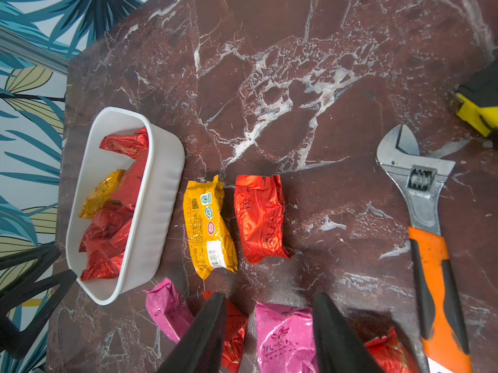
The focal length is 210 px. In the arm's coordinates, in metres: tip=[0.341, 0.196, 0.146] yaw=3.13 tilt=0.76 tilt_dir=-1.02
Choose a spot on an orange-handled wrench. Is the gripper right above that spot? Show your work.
Orange-handled wrench: at (427, 200)
Where the gripper would land: (328, 257)
Offset right in the picture ≈ 0.083 m
Offset up in the picture ≈ 0.051 m
Picture right, in the arm's axes = (cos(yaw), sin(yaw)) = (cos(3.13), sin(3.13)) = (-1.000, 0.012)
Picture up, in the arm's axes = (-sin(yaw), cos(yaw)) = (-0.012, -1.000)
Move = offset right × picture right + offset up × picture up = 0.083 × (-1.000, 0.012) + 0.051 × (-0.012, -1.000) = (-0.084, -0.050) m
Target = tip + move = (0.341, 0.196) + (-0.084, -0.050) = (0.257, 0.146) m
Distance to move = √((-0.084)² + (-0.050)²) = 0.098 m
Lined up (within 0.02 m)? 0.098 ≥ 0.02, so no
